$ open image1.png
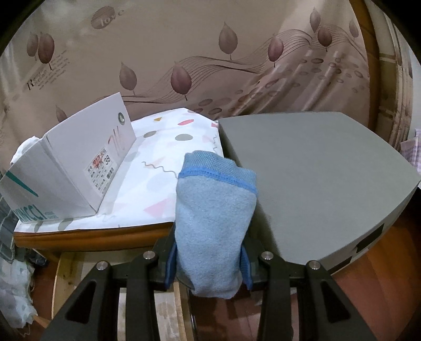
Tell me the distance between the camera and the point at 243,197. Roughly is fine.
Roughly 9 centimeters from the viewpoint.
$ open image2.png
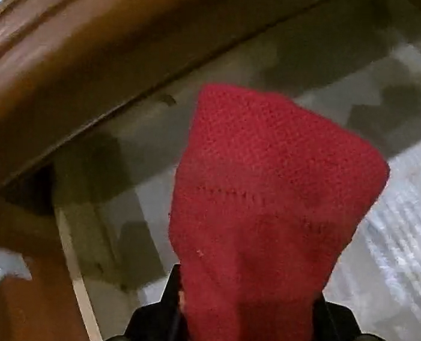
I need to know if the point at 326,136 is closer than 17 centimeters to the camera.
Yep.
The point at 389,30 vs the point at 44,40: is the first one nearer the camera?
Nope.
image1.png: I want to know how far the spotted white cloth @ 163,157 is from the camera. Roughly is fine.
23 centimeters or so.
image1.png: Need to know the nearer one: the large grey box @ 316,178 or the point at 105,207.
The point at 105,207, I think.
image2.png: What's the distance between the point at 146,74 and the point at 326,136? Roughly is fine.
9 centimeters or so.
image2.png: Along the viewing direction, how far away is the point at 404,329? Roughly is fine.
Estimated at 21 centimeters.
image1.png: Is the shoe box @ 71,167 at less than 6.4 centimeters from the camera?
Nope.
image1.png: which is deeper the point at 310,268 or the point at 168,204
Farther: the point at 168,204
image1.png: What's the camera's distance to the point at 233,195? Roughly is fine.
9 centimeters from the camera.
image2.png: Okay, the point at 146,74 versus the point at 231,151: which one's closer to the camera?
Closer: the point at 231,151
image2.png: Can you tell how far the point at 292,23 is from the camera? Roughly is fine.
Maybe 32 centimeters.
